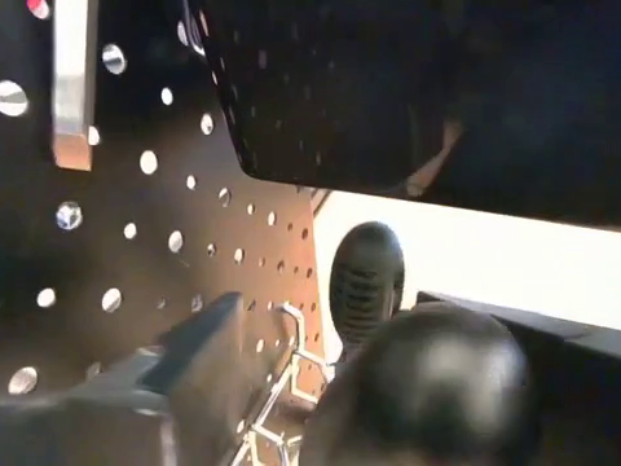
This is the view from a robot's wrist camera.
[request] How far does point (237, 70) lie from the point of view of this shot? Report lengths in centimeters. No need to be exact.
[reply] Roughly 9 centimeters from the viewpoint.
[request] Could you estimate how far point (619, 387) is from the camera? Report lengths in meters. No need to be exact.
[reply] Point (619, 387) sits about 0.06 meters away.
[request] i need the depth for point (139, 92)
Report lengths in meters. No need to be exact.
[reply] It's roughly 0.09 meters from the lens.
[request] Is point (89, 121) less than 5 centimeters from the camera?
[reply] Nope.
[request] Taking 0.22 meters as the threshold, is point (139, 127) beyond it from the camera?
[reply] Nope.
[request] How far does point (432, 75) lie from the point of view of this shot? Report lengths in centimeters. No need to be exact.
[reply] Roughly 7 centimeters.
